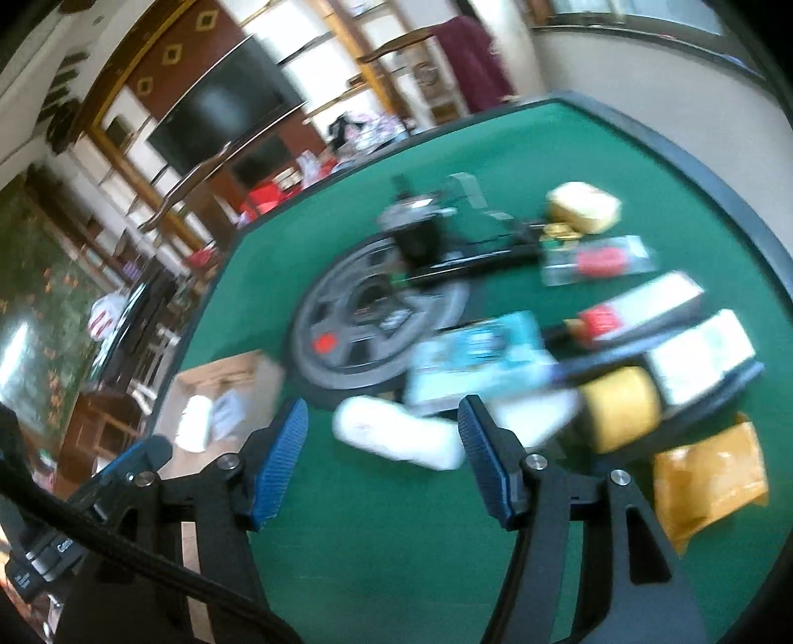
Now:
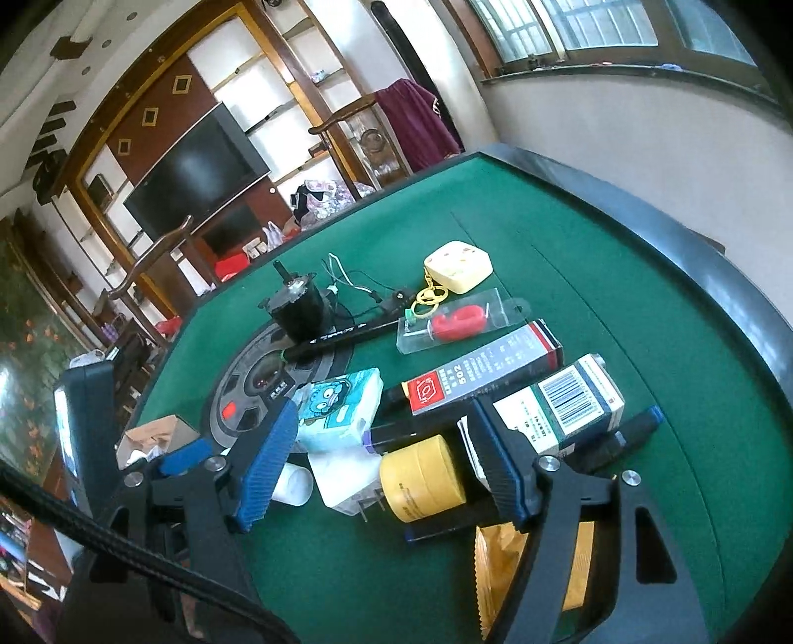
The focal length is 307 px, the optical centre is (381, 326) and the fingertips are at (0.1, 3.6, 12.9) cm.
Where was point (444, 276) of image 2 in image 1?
[575, 214]
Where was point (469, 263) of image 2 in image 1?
[600, 205]
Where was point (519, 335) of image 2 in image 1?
[670, 279]
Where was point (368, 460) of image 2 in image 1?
[552, 396]
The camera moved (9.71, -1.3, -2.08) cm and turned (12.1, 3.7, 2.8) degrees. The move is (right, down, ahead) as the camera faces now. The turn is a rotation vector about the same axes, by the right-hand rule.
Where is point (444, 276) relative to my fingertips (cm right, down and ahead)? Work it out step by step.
In image 1: (575, 214)
Lens distortion: too large to triangulate
Depth by eye: about 26.1 cm
Right of the camera: about 5.5 cm
Down from the camera: about -4.4 cm
From the fingertips = (right, down, depth) - fingertips = (5.5, -4.4, 26.1) - (0.1, 3.6, 12.9) = (5.4, -8.0, 13.2) cm
Would closing now pinch that exact spot? no
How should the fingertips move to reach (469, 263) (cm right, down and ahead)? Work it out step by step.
In image 1: (600, 205)
Lens distortion: too large to triangulate
Depth by eye: about 25.4 cm
Right of the camera: about 7.6 cm
Down from the camera: about -5.5 cm
From the fingertips = (right, down, depth) - fingertips = (7.6, -5.5, 25.4) - (0.1, 3.6, 12.9) = (7.5, -9.1, 12.5) cm
Would closing now pinch that exact spot? no
